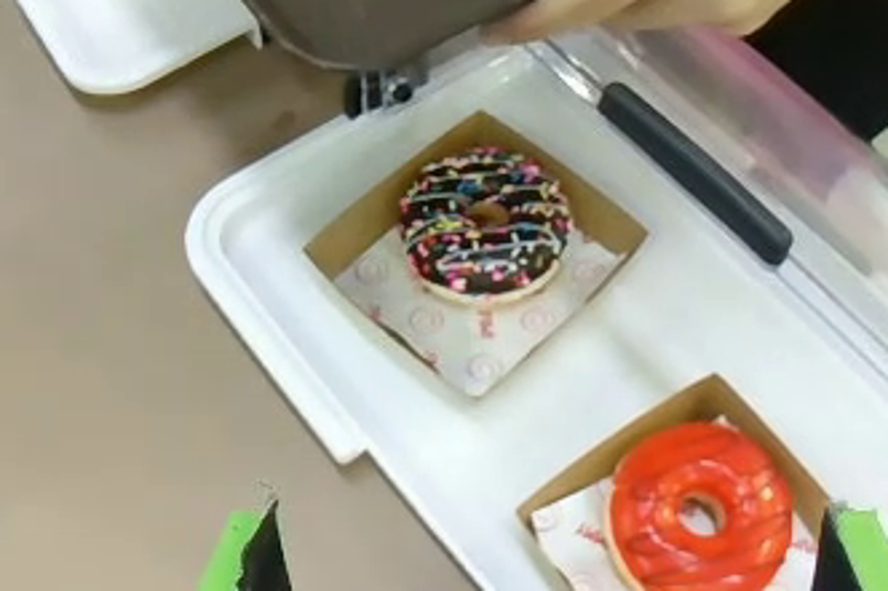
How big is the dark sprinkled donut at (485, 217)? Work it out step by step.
True span ≈ 9.1 cm
Opposite edges: (403, 240), (569, 207)
Span in the image = √((569 - 403)² + (240 - 207)²) = 169 px
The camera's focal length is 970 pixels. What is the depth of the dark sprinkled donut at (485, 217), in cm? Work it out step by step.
Depth = focal length × true span / span in the image = 970 × 9.1 / 169 = 52.2 cm
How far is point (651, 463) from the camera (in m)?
0.455
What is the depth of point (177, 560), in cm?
44.4
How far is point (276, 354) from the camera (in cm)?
48.2
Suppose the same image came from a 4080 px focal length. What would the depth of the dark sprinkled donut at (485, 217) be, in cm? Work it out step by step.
Depth = focal length × true span / span in the image = 4080 × 9.1 / 169 = 219.7 cm
